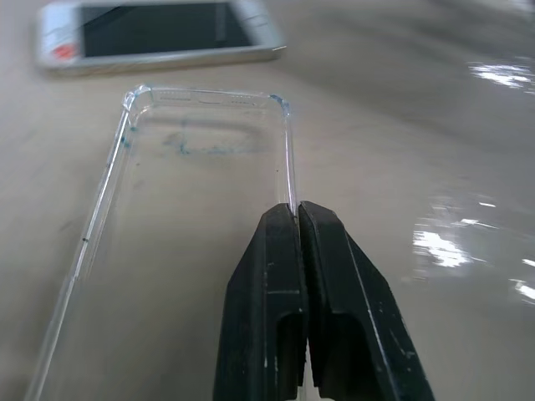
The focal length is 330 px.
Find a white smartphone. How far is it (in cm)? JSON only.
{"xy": [89, 38], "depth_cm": 17.6}
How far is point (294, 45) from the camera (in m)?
0.20
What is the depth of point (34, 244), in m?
0.11
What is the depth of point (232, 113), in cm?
15.7
